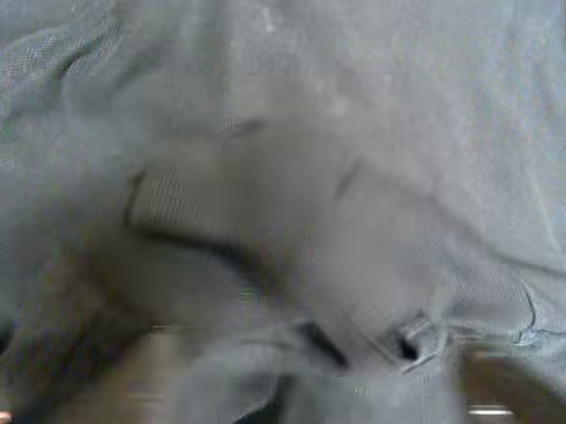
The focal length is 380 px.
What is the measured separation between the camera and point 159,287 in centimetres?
13.8

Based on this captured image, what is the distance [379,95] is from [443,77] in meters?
0.037

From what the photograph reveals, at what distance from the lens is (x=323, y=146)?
157 mm

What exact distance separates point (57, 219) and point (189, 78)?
0.068 meters

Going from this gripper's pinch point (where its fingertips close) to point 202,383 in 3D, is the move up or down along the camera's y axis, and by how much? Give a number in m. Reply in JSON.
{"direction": "down", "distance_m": 0.028}

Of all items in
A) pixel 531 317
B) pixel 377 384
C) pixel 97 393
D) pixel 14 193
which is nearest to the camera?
pixel 97 393

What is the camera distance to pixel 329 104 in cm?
16.2

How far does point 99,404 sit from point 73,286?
0.239ft

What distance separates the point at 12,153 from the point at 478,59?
0.199 m

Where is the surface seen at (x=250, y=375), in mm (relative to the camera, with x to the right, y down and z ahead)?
(-12, 61, 144)

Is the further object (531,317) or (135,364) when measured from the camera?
(531,317)

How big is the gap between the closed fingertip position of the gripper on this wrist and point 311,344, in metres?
0.057

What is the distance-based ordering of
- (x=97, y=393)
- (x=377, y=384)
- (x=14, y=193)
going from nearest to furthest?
1. (x=97, y=393)
2. (x=14, y=193)
3. (x=377, y=384)

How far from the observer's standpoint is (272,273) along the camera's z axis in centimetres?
14.6

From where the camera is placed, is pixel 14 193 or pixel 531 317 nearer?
pixel 14 193

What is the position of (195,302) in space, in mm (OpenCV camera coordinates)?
(-31, 32, 140)

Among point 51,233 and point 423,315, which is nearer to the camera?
point 51,233

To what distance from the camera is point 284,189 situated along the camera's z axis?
150 mm

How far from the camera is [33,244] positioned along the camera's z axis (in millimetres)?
131

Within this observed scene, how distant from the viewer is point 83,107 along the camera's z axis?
13.8 centimetres

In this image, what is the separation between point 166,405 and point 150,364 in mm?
62

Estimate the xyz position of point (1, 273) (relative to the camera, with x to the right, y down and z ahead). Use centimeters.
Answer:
(-8.8, 2.0, 12.9)

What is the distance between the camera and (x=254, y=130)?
0.492 feet

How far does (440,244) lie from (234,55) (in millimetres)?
119

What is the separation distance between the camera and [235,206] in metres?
0.145

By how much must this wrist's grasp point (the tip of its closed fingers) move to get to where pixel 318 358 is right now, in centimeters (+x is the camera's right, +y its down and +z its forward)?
(0.6, 2.3, 5.4)

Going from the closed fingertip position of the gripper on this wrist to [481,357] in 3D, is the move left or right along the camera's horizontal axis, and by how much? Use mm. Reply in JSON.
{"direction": "right", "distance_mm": 36}
